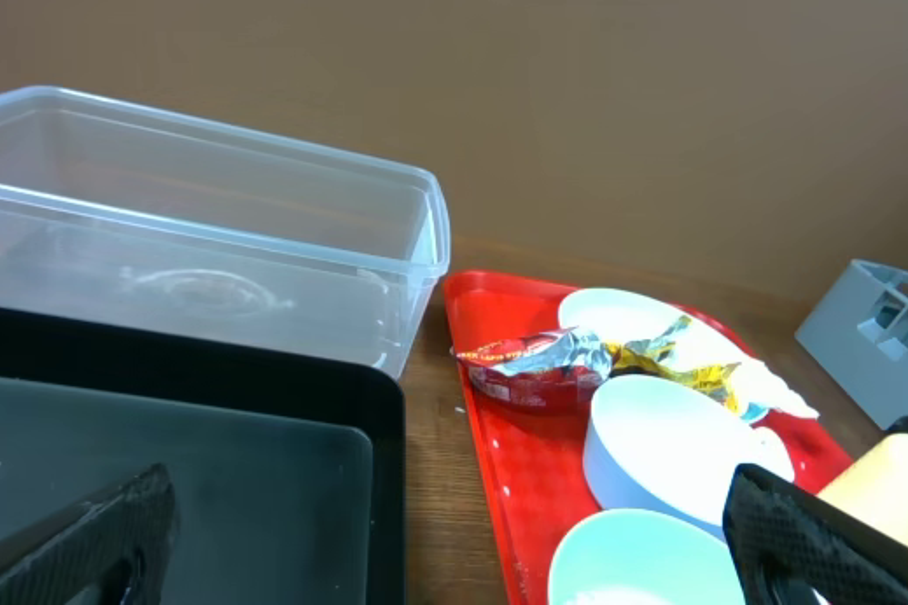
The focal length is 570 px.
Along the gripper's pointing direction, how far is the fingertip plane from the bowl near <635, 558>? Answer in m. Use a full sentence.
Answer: Projected onto the approach axis, the distance from the fingertips to the bowl near <635, 558> comes to 0.119m.
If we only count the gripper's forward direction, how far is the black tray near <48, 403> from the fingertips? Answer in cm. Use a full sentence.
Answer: The gripper's remaining advance to be level with the black tray near <48, 403> is 16.6cm.
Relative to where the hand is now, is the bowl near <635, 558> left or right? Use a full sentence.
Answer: The bowl near <635, 558> lies to the gripper's right.
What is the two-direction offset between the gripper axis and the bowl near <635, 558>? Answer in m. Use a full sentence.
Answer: The in-plane displacement from the gripper axis to the bowl near <635, 558> amounts to 0.088m right and 0.165m down.
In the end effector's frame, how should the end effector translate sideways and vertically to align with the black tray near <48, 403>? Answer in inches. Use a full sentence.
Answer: The alignment correction needed for the black tray near <48, 403> in the end effector's frame is 8.3in left and 4.3in down.
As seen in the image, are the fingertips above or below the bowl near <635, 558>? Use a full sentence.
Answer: In the image, the fingertips are above the bowl near <635, 558>.
